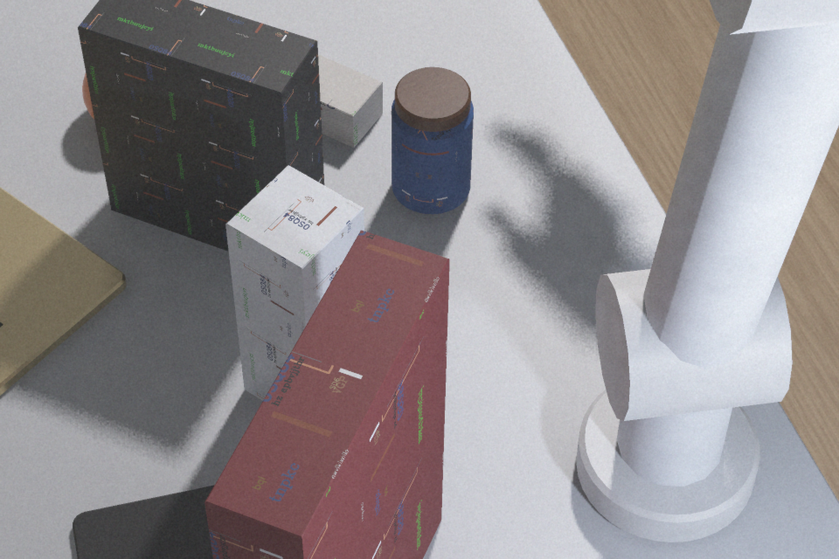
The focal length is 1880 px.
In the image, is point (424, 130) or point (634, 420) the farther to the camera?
point (424, 130)

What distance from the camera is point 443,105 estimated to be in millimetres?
1465

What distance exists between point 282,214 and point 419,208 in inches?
10.41

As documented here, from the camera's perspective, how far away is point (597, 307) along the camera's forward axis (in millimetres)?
1297

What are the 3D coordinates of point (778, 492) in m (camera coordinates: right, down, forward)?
(0.263, 0.156, 1.380)

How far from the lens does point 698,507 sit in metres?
1.331

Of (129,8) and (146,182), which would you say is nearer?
(129,8)

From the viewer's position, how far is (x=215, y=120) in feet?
4.587

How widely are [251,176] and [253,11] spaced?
31.0cm

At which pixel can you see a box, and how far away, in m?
(349, 423), 1.054 m

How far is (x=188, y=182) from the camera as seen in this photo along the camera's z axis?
147.0 centimetres

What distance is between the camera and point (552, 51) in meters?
1.665

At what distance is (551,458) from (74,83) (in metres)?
0.554

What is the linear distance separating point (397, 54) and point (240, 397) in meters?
0.388

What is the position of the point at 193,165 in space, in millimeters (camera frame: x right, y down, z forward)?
(-174, -88, 1451)

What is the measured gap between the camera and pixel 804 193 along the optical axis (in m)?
1.053

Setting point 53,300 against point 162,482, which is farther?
point 53,300

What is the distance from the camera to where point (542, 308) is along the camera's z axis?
1485 mm
